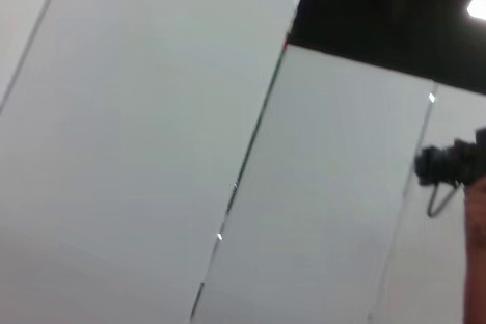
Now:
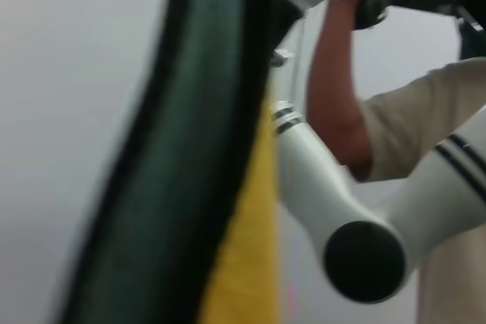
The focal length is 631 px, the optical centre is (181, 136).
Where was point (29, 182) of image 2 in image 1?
[120, 243]
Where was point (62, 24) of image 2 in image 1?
[165, 113]
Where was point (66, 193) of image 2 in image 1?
[148, 257]
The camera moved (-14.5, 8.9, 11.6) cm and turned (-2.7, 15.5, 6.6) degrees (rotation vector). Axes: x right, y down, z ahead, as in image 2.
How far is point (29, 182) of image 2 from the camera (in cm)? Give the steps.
Match in image 1: (120, 243)
Lens distortion: small
Corrected for the turn = (120, 243) rotated by (2.7, -15.5, -6.6) degrees = (-48, 235)
Disparity in x = -48 - 29 = -77 px
Pixels from centre = -48 - 181 = -229 px
Depth = (focal length · move right - pixels from centre · move ahead) / disparity = (631 · (-14.5) - (-229) · 11.6) / (-77) = (-9149.5 - (-2656.4)) / (-77) = -6493.1 / (-77) = 84.3 cm
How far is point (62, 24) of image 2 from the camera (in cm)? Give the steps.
Match in image 1: (165, 113)
Lens distortion: small
Corrected for the turn = (165, 113) rotated by (2.7, -15.5, -6.6) degrees = (-16, 94)
Disparity in x = -16 - 62 = -78 px
Pixels from centre = -16 - 181 = -197 px
Depth = (focal length · move right - pixels from centre · move ahead) / disparity = (631 · (-14.5) - (-197) · 11.6) / (-78) = (-9149.5 - (-2285.2)) / (-78) = -6864.3 / (-78) = 88.0 cm
